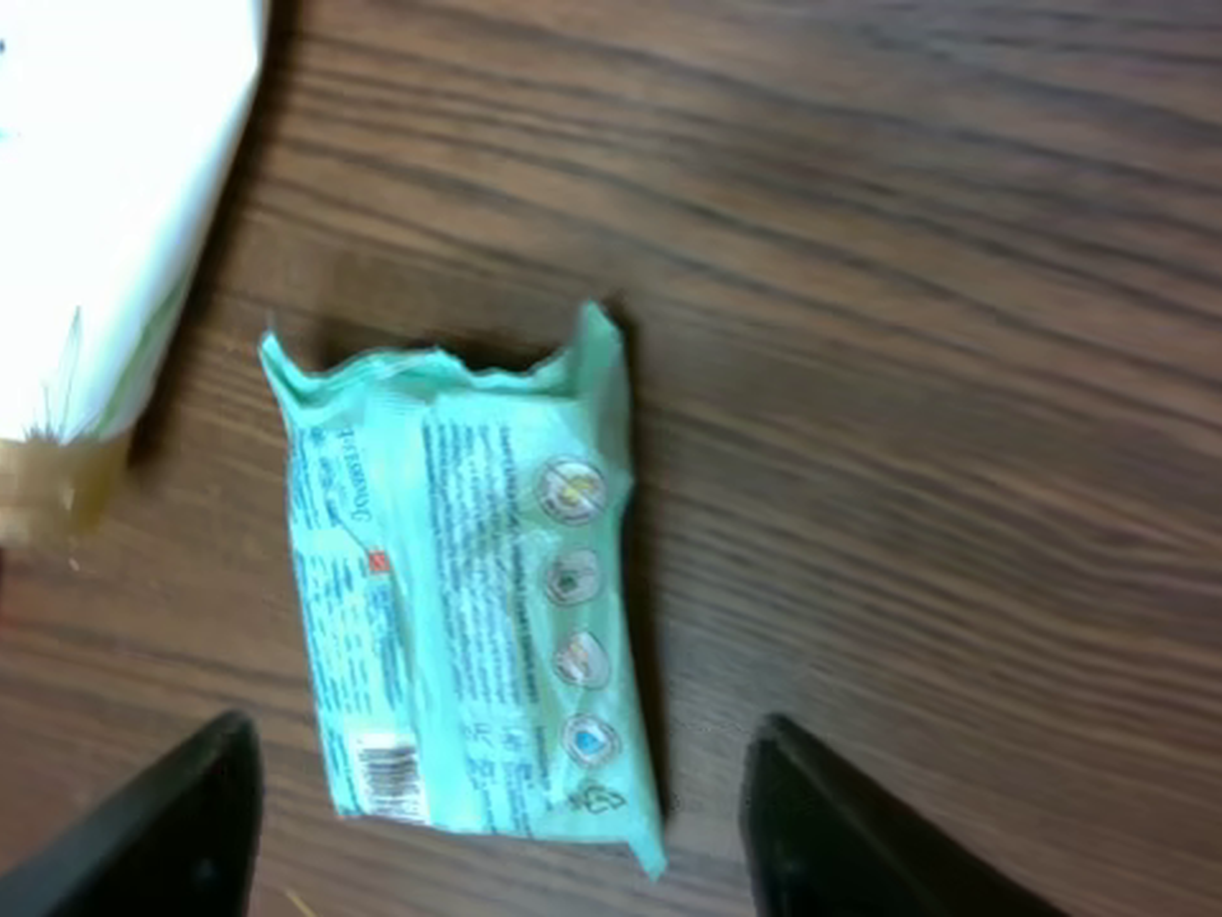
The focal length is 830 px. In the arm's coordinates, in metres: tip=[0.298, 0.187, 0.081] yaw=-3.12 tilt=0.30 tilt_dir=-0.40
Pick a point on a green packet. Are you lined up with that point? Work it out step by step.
Green packet: pixel (459, 482)
Spot straight below the gripper: (595, 538)
Offset right in the picture ≈ -0.025 m
Offset up in the picture ≈ 0.010 m
Picture right, in the arm's axes = (cos(yaw), sin(yaw)) = (cos(-3.12), sin(-3.12)) = (-1.000, -0.022)
Picture up, in the arm's axes = (-sin(yaw), cos(yaw)) = (0.022, -1.000)
Move = offset right × picture right + offset up × picture up = -0.025 × (-1.000, -0.022) + 0.010 × (0.022, -1.000) = (0.025, -0.009) m
New position = tip + move = (0.298, 0.187) + (0.025, -0.009) = (0.323, 0.178) m
Length of the move = √(0.025² + (-0.009)²) = 0.027 m
Lined up (within 0.02 m)? 0.027 ≥ 0.02, so no
